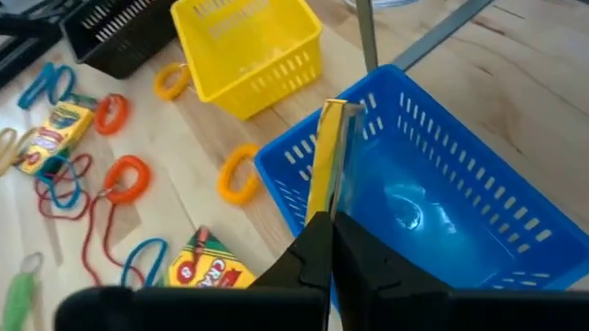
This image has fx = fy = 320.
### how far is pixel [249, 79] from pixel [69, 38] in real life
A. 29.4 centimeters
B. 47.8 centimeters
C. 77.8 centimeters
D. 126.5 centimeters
A

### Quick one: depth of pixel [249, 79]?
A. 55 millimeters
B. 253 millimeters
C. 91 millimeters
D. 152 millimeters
B

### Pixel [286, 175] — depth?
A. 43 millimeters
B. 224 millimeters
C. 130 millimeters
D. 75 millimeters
B

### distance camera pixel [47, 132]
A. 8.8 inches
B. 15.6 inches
B

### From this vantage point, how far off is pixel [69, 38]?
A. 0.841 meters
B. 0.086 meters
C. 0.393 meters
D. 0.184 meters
C

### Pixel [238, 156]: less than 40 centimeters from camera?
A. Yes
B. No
A

